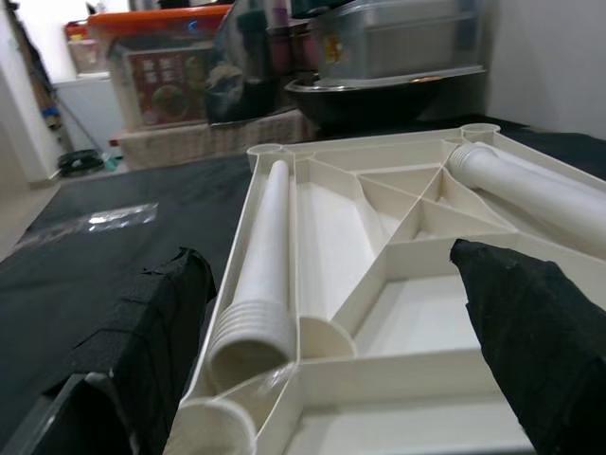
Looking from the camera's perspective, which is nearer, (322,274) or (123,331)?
(123,331)

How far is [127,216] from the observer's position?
0.46 meters

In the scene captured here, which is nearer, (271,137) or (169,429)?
(169,429)

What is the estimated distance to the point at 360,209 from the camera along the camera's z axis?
14.22 inches

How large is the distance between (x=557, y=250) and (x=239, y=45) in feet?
2.99

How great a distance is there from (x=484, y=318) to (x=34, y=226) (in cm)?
51.9

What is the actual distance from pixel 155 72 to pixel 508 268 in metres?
1.01

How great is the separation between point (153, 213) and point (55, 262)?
0.12 metres

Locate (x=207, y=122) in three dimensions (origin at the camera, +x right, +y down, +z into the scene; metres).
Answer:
(-0.252, -0.256, 0.978)

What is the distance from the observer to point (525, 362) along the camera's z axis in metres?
0.07

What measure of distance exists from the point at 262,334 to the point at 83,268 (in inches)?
10.07

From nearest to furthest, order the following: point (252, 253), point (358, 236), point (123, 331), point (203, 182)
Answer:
point (123, 331) → point (252, 253) → point (358, 236) → point (203, 182)

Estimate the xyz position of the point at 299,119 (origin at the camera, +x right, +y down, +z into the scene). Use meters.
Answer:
(-0.021, -0.277, 1.029)

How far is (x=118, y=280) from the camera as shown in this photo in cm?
32.9

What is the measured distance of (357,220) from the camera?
1.152 ft

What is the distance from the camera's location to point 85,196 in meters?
0.54

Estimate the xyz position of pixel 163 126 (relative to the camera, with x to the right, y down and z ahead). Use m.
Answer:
(-0.364, -0.246, 0.974)

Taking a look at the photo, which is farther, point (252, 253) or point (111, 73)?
point (111, 73)

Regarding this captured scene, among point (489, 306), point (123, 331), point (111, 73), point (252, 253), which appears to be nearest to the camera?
point (123, 331)

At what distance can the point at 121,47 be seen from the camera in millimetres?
891

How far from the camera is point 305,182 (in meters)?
0.47

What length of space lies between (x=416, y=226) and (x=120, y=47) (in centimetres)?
87.6

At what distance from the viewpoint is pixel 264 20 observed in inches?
38.31
